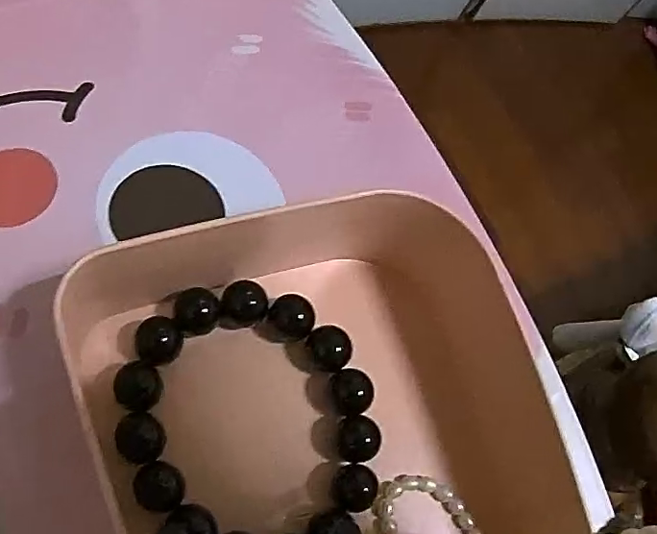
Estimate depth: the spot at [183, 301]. 17.8 cm
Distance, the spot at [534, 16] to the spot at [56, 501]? 170.5 cm
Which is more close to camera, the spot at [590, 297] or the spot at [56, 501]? the spot at [56, 501]
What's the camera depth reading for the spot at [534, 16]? 150.5 cm
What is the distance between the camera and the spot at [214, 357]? 18.4 cm
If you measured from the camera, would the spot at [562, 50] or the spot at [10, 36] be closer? the spot at [10, 36]
